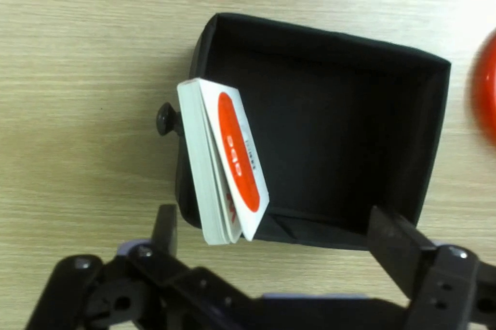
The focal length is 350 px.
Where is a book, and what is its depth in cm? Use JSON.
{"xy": [225, 162], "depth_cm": 18.5}
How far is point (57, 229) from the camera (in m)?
0.293
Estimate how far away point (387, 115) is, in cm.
30.5
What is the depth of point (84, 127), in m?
0.284
